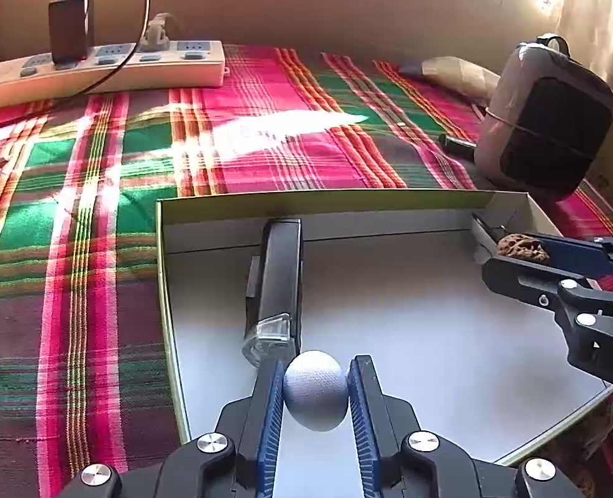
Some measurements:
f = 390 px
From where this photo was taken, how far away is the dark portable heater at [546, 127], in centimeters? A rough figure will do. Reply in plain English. The camera is separated from the dark portable heater at [546, 127] by 26 centimeters.
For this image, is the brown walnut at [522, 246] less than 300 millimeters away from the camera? yes
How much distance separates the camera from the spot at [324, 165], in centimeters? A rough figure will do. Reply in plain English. The depth of the spot at [324, 165] is 27 centimeters.
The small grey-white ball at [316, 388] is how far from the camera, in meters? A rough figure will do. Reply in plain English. From where the picture was taken, the small grey-white ball at [316, 388] is about 0.11 meters away.
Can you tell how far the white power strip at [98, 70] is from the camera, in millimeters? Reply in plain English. Looking through the camera, the white power strip at [98, 70] is about 282 millimeters away.
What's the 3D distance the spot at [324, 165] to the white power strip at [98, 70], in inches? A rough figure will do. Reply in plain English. Measured in 3D, the distance from the spot at [324, 165] to the white power strip at [98, 70] is 9 inches.
